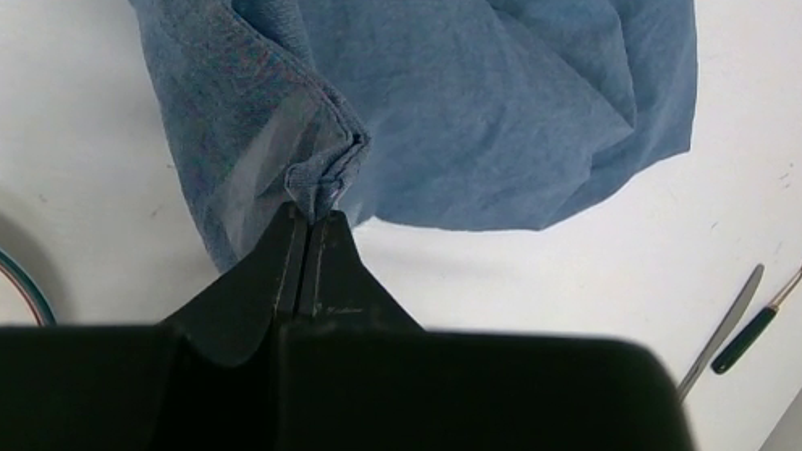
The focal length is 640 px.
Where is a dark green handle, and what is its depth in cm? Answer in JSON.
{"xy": [734, 349], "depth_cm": 62.1}
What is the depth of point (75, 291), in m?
0.316
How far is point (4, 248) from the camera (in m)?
0.292
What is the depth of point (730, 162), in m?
0.492
